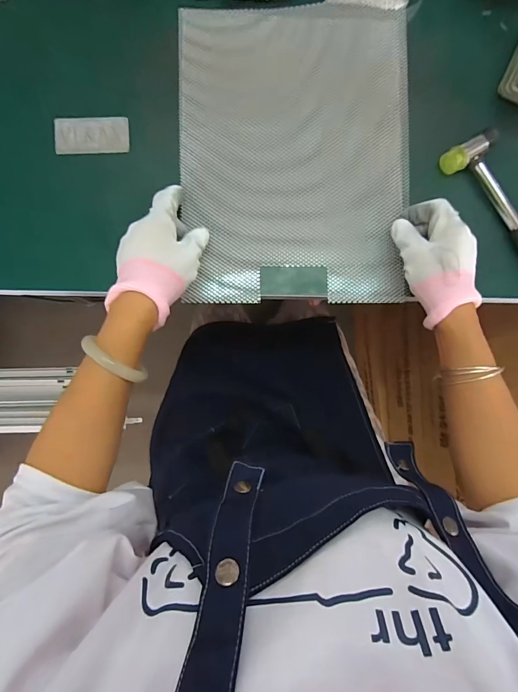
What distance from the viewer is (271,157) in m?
0.41

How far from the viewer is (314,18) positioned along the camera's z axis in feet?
1.34

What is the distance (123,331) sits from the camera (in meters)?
0.31

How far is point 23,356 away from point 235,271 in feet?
3.11

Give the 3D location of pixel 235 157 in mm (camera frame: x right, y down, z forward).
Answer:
(-26, -209, 403)

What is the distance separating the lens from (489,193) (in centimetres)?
40.3

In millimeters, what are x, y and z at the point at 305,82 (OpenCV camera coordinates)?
(52, -294, 405)

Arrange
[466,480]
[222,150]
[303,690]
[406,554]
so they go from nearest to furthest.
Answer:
1. [303,690]
2. [406,554]
3. [466,480]
4. [222,150]

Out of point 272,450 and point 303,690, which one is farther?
point 272,450

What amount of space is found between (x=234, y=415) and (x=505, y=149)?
1.610 feet

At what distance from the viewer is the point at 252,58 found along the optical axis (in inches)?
15.92

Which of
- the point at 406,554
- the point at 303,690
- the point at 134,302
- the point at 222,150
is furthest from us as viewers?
the point at 222,150

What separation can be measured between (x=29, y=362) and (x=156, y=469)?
731 mm

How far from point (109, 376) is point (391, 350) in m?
0.79

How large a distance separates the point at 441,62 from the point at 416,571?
540mm

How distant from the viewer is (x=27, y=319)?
1.07 meters

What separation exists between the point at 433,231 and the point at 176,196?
25.5 cm

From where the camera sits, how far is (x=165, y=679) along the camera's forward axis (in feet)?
0.56

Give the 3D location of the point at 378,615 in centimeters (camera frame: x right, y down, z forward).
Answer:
(6.8, 15.4, 20.3)

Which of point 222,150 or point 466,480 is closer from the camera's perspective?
point 466,480

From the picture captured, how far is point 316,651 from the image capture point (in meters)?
0.18

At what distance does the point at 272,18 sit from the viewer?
1.345ft

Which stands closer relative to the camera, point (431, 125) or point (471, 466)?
point (471, 466)
